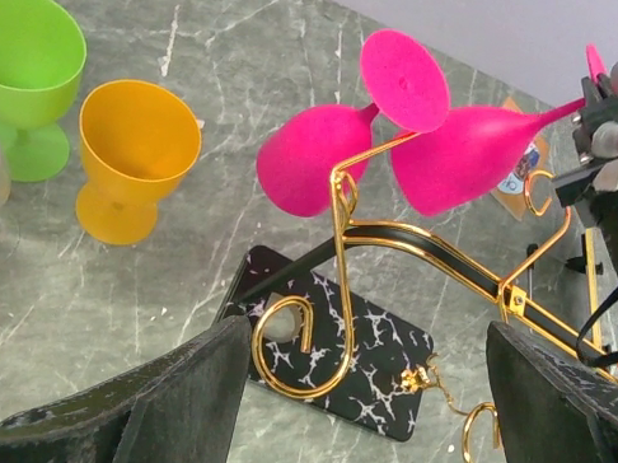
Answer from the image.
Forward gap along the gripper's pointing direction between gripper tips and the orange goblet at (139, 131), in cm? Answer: 26.3 centimeters
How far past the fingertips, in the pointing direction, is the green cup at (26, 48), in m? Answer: 0.287 meters
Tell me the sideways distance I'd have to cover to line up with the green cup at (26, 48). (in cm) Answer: Left: 27.2 centimeters
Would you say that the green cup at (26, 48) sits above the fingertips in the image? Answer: Yes
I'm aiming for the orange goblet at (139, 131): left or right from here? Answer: Left
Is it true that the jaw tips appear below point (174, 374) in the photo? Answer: No
